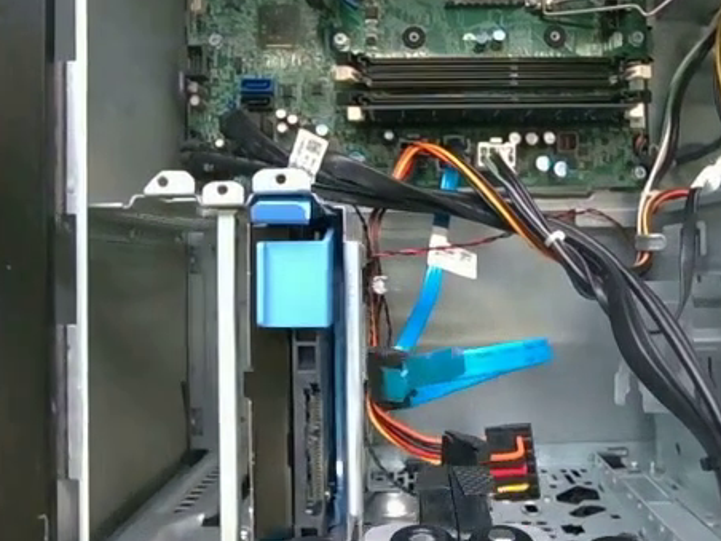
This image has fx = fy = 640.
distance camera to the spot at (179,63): 32.6 cm
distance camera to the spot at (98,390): 24.3 cm
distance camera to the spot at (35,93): 18.2 cm
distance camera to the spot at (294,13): 33.3 cm
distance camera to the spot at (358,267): 20.5 cm
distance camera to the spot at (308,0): 30.3 cm
